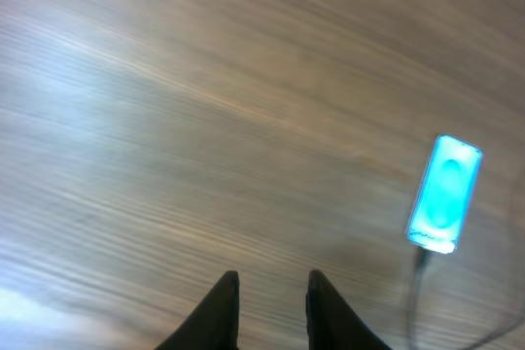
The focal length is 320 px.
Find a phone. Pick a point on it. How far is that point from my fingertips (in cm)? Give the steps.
Where the fingertips would meet: at (272, 287), depth: about 9.5 cm
Phone: at (451, 174), depth: about 41.2 cm
Forward = object depth - fingertip depth = 41.2 - 9.5 = 31.7 cm
Right of the fingertips: about 23.2 cm
Down from the fingertips: about -3.5 cm
Straight-line distance = sqrt(forward^2 + right^2 + down^2) = sqrt(31.7^2 + 23.2^2 + (-3.5)^2) = 39.4 cm
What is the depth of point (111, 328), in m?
0.319
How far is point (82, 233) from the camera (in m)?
0.312
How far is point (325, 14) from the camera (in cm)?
37.1
